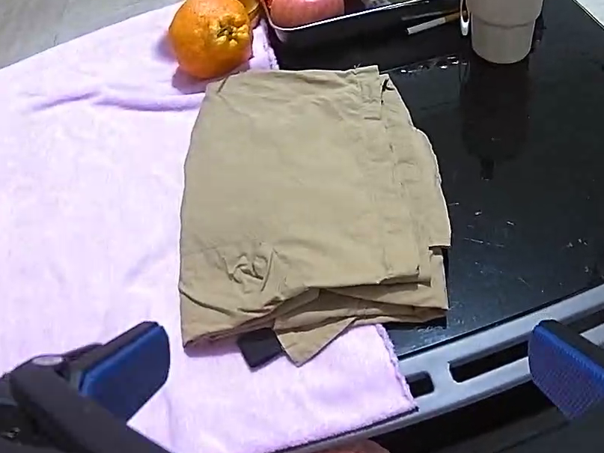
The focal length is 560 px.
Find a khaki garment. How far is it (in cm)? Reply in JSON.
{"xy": [313, 204], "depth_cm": 44.7}
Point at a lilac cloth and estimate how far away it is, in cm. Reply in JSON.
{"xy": [14, 218], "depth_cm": 51.7}
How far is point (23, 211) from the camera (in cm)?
52.1
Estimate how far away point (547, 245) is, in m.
0.436
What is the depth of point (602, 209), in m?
0.450
